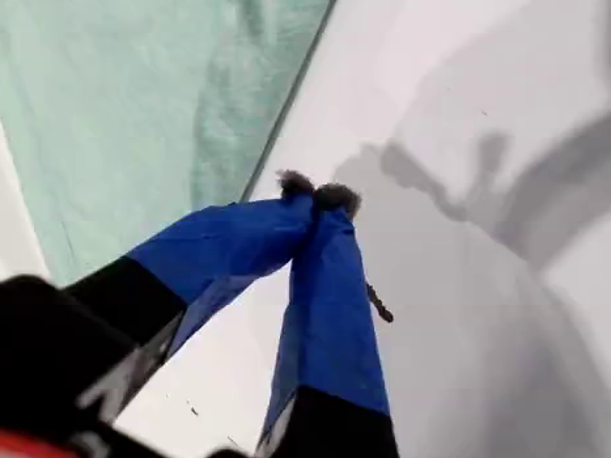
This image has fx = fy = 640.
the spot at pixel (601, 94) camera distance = 0.186 m
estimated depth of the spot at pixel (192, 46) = 0.296 m
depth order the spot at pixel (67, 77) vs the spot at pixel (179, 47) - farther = the spot at pixel (67, 77)
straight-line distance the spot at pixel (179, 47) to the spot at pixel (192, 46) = 0.010 m
